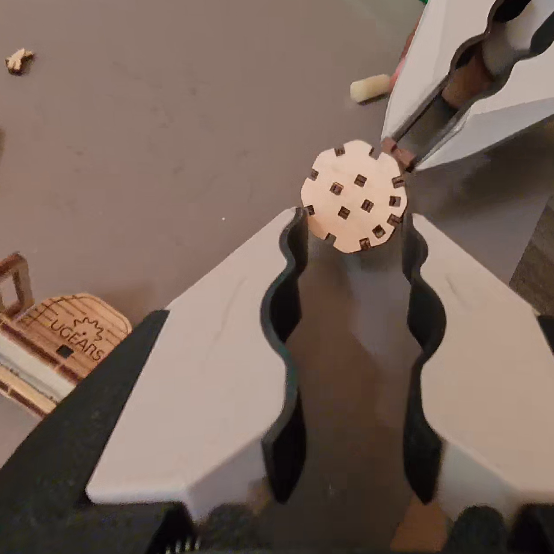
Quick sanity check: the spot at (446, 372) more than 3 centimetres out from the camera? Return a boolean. true
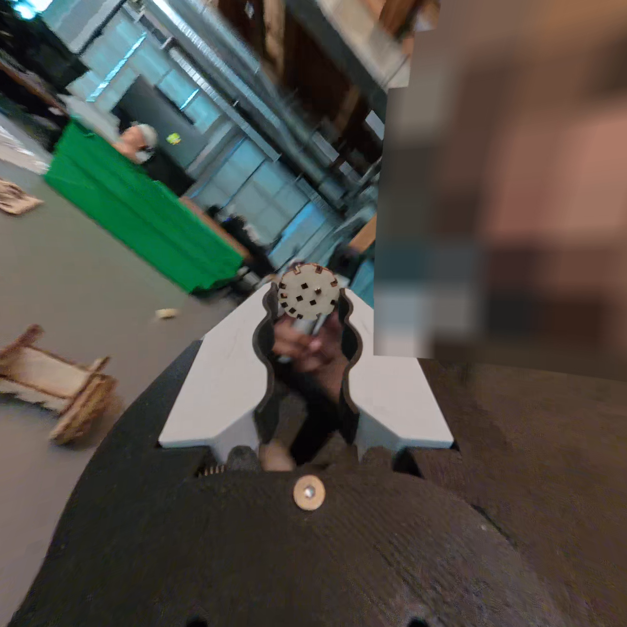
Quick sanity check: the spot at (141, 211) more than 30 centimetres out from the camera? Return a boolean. true
